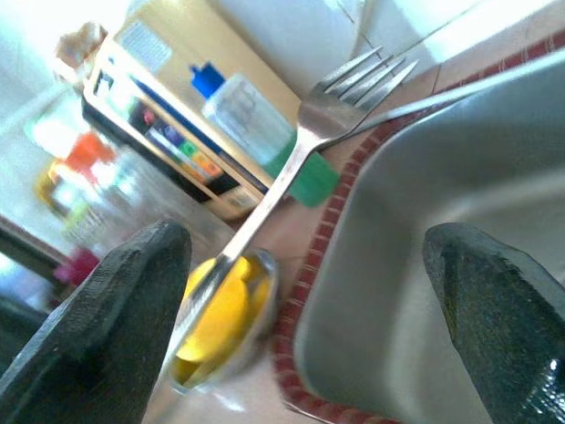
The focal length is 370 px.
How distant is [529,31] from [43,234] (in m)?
0.984

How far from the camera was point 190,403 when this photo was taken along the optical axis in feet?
1.218

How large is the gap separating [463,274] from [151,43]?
0.413m

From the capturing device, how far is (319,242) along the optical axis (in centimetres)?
39.0

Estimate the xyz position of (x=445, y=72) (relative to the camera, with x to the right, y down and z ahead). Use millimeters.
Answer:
(182, -156, 408)

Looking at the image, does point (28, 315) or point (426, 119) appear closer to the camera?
point (426, 119)

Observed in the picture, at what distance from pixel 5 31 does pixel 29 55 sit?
0.180 feet

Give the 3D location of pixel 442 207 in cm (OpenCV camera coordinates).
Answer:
(19.6, -0.6, 45.0)

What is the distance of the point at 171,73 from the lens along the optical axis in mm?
401

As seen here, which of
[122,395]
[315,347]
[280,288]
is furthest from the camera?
[280,288]

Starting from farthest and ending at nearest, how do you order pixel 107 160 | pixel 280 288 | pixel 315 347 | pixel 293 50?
pixel 293 50 > pixel 107 160 > pixel 280 288 > pixel 315 347

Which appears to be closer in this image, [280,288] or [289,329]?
[289,329]

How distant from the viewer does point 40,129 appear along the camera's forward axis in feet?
2.067

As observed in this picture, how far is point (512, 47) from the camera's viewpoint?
1.128 feet

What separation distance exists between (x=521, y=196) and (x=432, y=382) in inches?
8.72

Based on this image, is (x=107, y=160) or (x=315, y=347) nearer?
(x=315, y=347)

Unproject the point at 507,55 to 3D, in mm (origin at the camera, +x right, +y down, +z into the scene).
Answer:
(212, -148, 344)

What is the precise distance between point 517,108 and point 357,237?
197 mm

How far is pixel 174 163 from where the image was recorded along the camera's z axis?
50.4cm

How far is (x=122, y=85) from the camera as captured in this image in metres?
0.419

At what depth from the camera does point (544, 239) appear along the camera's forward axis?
1.217ft

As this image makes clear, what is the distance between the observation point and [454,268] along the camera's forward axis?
0.280 ft

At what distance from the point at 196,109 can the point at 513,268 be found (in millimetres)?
388
